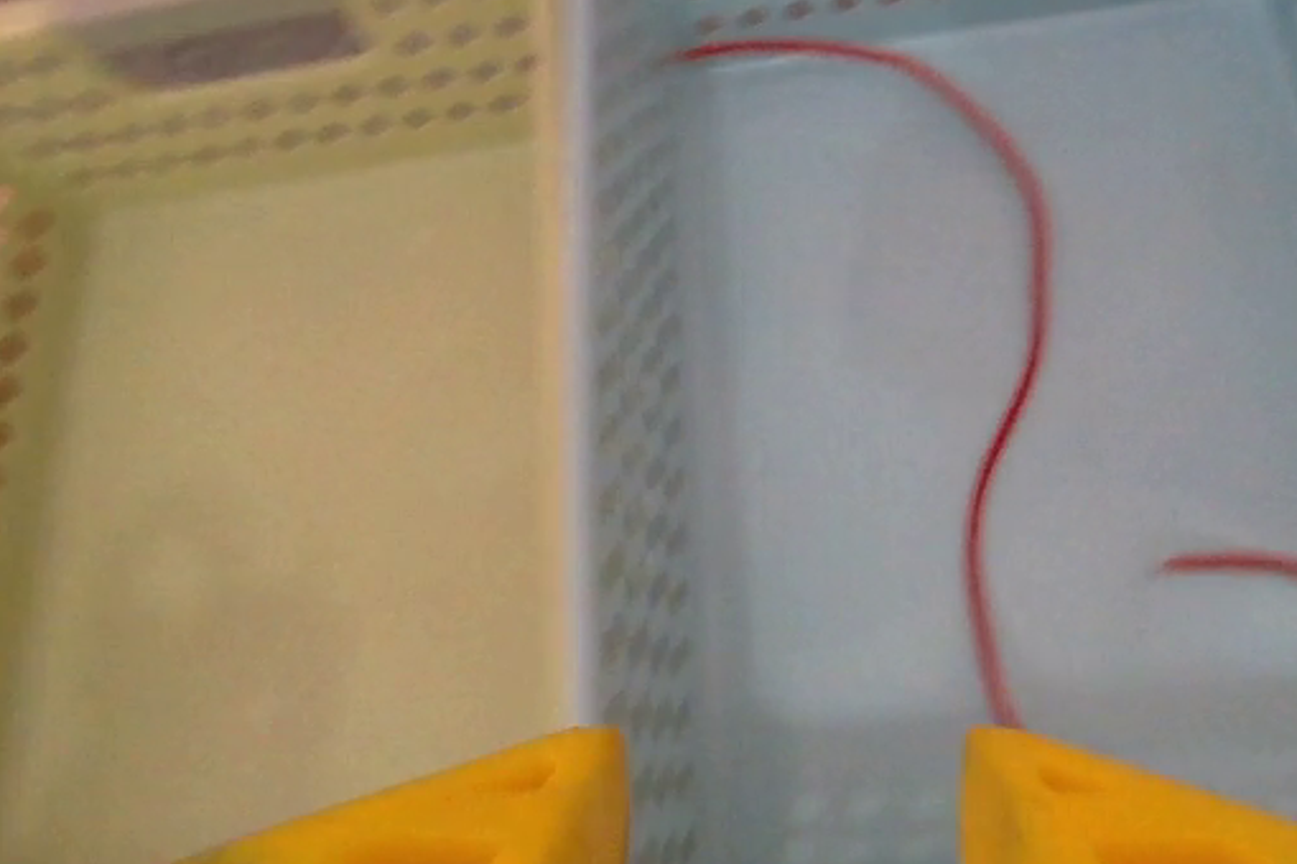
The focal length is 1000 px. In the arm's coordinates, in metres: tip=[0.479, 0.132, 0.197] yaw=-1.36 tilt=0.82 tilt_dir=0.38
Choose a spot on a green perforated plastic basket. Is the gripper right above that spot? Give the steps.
Green perforated plastic basket: pixel (263, 332)
Going straight down, the gripper lands at: (914, 768)
Offset right in the image ≈ -0.204 m
Offset up in the image ≈ 0.132 m
Image right, in the arm's axes = (cos(yaw), sin(yaw)) = (cos(-1.36), sin(-1.36)) = (0.209, -0.978)
Image up, in the arm's axes = (-sin(yaw), cos(yaw)) = (0.978, 0.209)
Move = offset right · image right + offset up · image up = -0.204 · (0.209, -0.978) + 0.132 · (0.978, 0.209) = (0.086, 0.227) m
Target = tip + move = (0.479, 0.132) + (0.086, 0.227) = (0.565, 0.359) m
Length of the move = √(0.086² + 0.227²) = 0.243 m
Lined up (within 0.02 m)? 0.243 ≥ 0.02, so no
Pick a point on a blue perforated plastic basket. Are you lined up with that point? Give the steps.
Blue perforated plastic basket: pixel (1249, 44)
Going straight down, the gripper lands at: (914, 768)
Offset right in the image ≈ 0.112 m
Offset up in the image ≈ 0.209 m
Image right, in the arm's axes = (cos(yaw), sin(yaw)) = (cos(-1.36), sin(-1.36)) = (0.209, -0.978)
Image up, in the arm's axes = (-sin(yaw), cos(yaw)) = (0.978, 0.209)
Move = offset right · image right + offset up · image up = 0.112 · (0.209, -0.978) + 0.209 · (0.978, 0.209) = (0.228, -0.066) m
Target = tip + move = (0.479, 0.132) + (0.228, -0.066) = (0.707, 0.066) m
Length of the move = √(0.228² + (-0.066)²) = 0.237 m
Lined up (within 0.02 m)? 0.237 ≥ 0.02, so no
